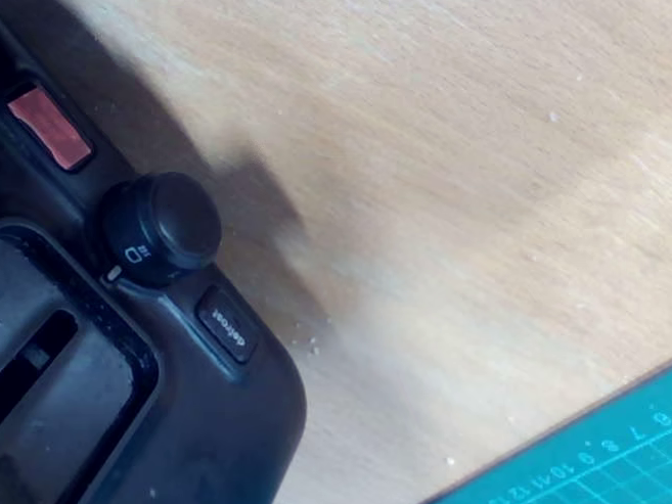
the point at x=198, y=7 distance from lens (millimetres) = 263
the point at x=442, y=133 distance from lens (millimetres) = 260
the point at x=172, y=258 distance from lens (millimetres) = 242
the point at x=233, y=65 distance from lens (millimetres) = 272
